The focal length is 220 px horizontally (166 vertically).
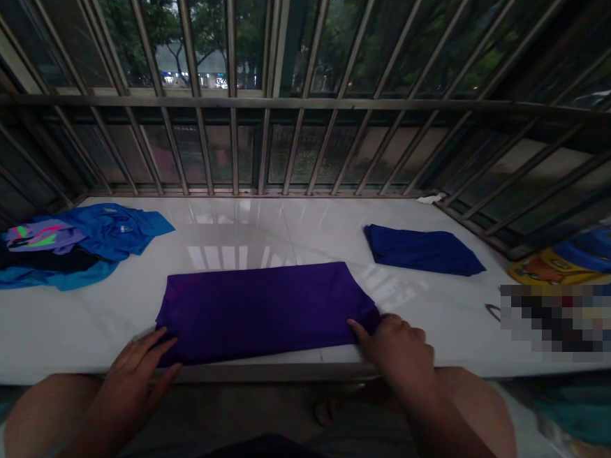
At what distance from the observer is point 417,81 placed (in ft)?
2.099

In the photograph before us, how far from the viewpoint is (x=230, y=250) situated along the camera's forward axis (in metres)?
1.229

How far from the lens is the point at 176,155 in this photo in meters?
0.633

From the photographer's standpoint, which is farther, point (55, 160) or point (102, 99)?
point (55, 160)

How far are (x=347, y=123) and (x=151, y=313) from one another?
2.933 ft

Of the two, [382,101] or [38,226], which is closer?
[38,226]

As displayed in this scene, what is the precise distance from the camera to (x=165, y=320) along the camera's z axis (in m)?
0.405

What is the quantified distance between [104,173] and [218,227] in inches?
21.90

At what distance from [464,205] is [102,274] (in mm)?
1210

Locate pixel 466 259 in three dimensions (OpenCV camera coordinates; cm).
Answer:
(40.6, 10.0, 71.0)

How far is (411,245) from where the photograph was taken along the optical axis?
2.338ft

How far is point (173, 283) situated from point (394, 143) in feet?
2.923

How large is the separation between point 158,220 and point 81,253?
24.9 centimetres

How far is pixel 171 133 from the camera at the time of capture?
0.565m

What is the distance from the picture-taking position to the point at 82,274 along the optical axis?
42.4 centimetres

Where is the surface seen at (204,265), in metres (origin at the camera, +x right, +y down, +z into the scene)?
(-0.633, 0.312, 1.284)

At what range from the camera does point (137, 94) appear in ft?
1.529

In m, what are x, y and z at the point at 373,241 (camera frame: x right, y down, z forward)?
(0.190, 0.044, 0.721)

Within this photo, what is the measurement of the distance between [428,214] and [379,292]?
78.6 centimetres

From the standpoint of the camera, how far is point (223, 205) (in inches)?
34.75

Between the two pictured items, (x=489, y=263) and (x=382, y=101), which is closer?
(x=382, y=101)
